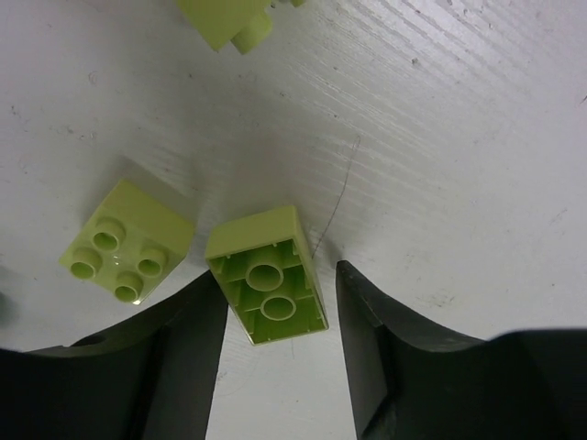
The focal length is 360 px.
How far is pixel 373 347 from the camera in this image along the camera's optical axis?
7.7cm

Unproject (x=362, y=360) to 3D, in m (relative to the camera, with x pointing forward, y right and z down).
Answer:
(0.090, 0.017, 0.034)

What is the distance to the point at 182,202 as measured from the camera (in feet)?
0.435

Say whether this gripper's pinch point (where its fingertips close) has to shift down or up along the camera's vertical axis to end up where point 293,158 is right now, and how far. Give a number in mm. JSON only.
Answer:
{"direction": "up", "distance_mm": 41}

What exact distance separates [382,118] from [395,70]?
15 mm

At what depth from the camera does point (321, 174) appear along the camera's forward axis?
5.08 inches

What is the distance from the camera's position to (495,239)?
5.87 inches

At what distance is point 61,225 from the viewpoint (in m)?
0.136

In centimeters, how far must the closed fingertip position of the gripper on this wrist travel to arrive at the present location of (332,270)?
2.2

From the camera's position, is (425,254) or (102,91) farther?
(425,254)

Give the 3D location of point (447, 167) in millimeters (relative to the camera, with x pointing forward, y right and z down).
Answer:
(130, 54, -20)

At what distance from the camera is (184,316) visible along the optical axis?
90mm

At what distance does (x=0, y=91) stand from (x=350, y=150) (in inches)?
4.35

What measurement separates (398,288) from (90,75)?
0.141 metres

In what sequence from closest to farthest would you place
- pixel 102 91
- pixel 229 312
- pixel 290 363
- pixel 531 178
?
pixel 102 91 < pixel 531 178 < pixel 229 312 < pixel 290 363

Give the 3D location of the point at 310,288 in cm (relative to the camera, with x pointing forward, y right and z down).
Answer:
(13.1, 0.5, 2.4)

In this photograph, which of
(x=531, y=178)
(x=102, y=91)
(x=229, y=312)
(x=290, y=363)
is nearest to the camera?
(x=102, y=91)

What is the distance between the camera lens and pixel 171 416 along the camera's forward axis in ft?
0.257

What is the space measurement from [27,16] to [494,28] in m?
0.132

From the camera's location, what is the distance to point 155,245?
12.0cm

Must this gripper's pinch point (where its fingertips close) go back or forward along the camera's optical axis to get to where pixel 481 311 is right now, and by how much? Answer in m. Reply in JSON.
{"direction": "forward", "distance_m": 0.023}

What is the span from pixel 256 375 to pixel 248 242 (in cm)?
10.4

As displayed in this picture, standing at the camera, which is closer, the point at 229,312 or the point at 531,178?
the point at 531,178

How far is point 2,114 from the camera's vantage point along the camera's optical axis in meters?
0.112

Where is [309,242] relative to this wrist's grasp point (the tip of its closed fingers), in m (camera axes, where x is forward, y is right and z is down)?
(-0.004, 0.011, -0.011)

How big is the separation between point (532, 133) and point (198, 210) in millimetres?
121

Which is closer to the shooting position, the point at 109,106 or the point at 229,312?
the point at 109,106
